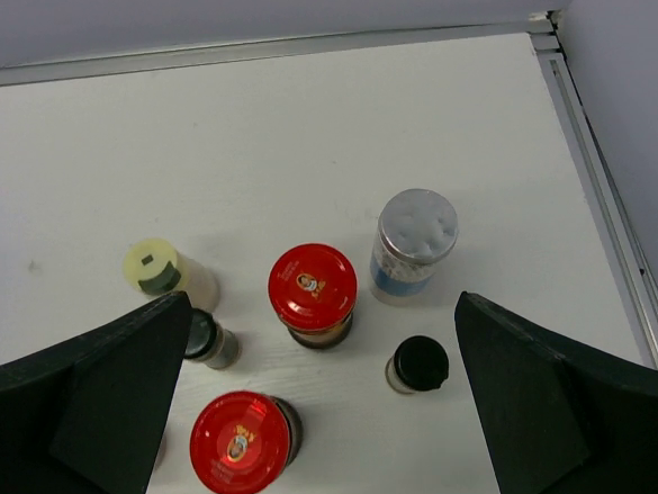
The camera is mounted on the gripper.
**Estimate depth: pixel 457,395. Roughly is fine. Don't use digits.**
Forty-two centimetres

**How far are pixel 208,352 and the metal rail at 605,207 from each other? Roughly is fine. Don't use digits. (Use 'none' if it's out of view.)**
Forty-six centimetres

